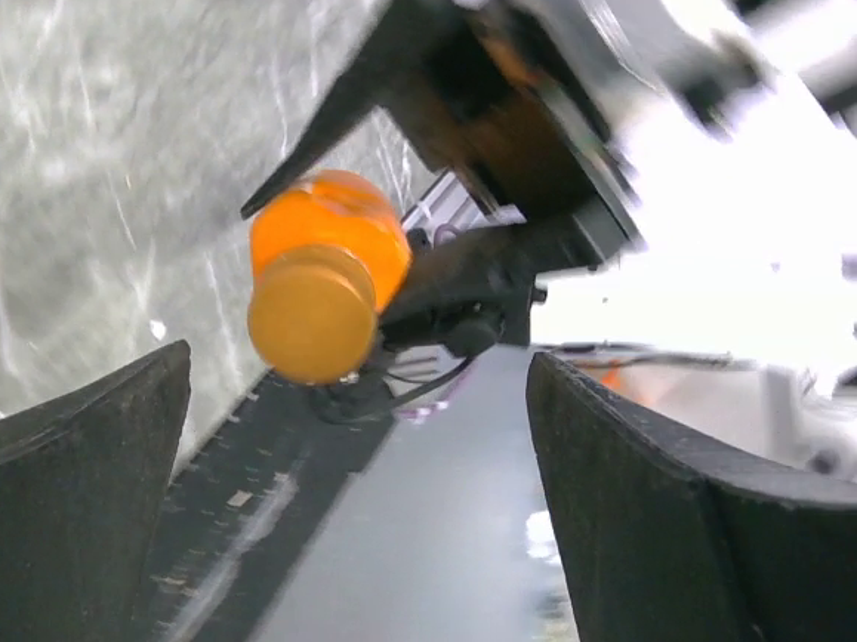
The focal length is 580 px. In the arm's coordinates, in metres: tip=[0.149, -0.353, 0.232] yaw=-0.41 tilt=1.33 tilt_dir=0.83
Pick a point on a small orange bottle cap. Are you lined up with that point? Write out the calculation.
Small orange bottle cap: pixel (313, 314)
Where the gripper would land if lowered straight down: (9, 401)
Gap right in the picture ~ 0.008 m
Gap up in the picture ~ 0.018 m
Picture right, in the arm's axes = (cos(yaw), sin(yaw)) = (cos(-0.41), sin(-0.41)) = (0.917, -0.399)
Picture up, in the arm's axes = (-sin(yaw), cos(yaw)) = (0.399, 0.917)
Move = gap right * picture right + gap up * picture up = 0.008 * (0.917, -0.399) + 0.018 * (0.399, 0.917) = (0.015, 0.013) m
New position = tip + move = (0.149, -0.353) + (0.015, 0.013) = (0.164, -0.340) m
Length of the move = sqrt(0.015**2 + 0.013**2) = 0.01985 m
Lined up (within 0.02 m)? 0.01985 < 0.02, so yes
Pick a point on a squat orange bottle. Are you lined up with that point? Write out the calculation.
Squat orange bottle: pixel (329, 243)
Where the gripper would land if lowered straight down: (9, 401)
Gap right in the picture ~ 0.022 m
Gap up in the picture ~ 0.045 m
Picture right, in the arm's axes = (cos(yaw), sin(yaw)) = (cos(-0.41), sin(-0.41)) = (0.917, -0.399)
Picture up, in the arm's axes = (-sin(yaw), cos(yaw)) = (0.399, 0.917)
Move = gap right * picture right + gap up * picture up = 0.022 * (0.917, -0.399) + 0.045 * (0.399, 0.917) = (0.038, 0.032) m
New position = tip + move = (0.149, -0.353) + (0.038, 0.032) = (0.187, -0.321) m
Length of the move = sqrt(0.038**2 + 0.032**2) = 0.050 m
Lined up (within 0.02 m)? 0.050 >= 0.02, so no
